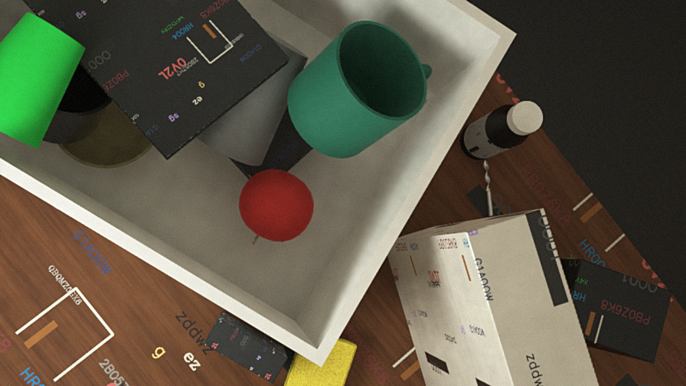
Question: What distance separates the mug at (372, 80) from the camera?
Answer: About 61.2 cm.

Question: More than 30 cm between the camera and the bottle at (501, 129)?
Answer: Yes.

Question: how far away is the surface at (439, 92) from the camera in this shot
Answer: Approximately 68.5 cm.

